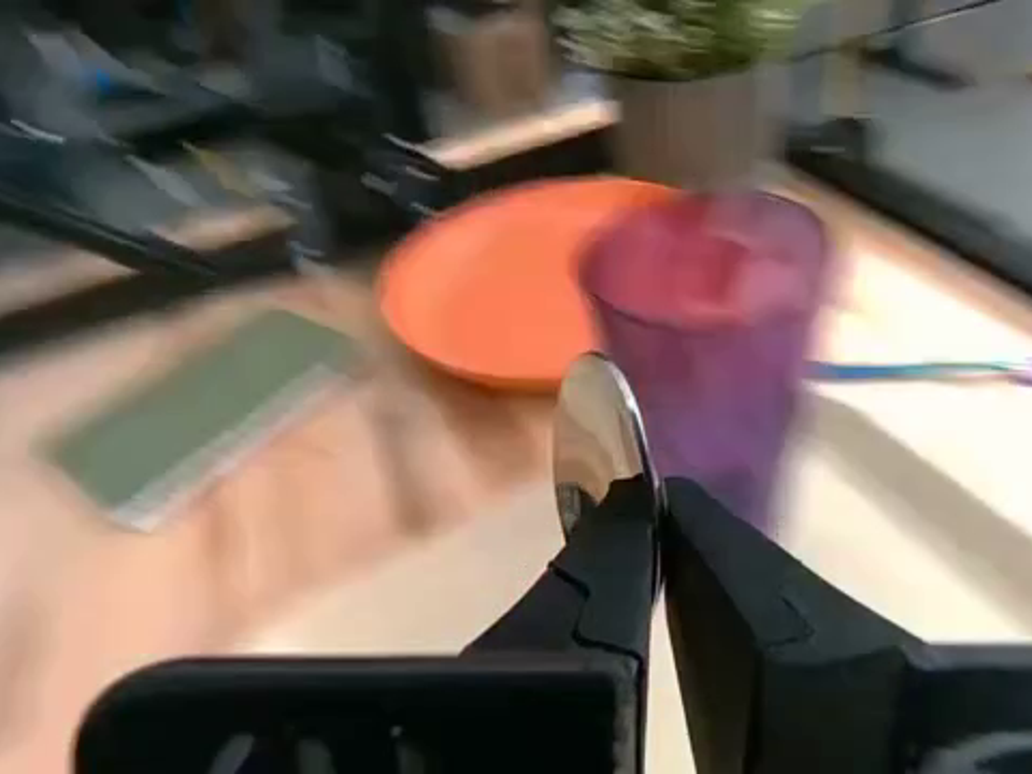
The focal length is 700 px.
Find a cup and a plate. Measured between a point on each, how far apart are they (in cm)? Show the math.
Cup: at (699, 271), depth ≈ 26.3 cm
Plate: at (480, 299), depth ≈ 52.6 cm
Gap across the image ≈ 12.9 cm
Depth gap = 52.6 - 26.3 = 26.3 cm
Straight-line distance = √(gap across the image² + depth gap²) = √(12.9² + 26.3²) = 29.3 cm
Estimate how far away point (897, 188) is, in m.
0.56
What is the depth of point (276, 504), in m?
0.40
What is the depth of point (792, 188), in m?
0.60
